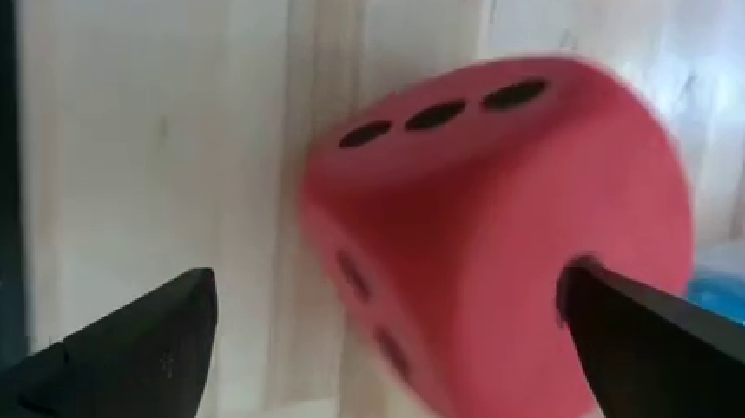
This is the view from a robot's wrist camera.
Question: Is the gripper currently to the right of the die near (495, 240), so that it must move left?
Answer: No.

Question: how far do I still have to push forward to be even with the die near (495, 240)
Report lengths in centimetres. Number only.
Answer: 1.2

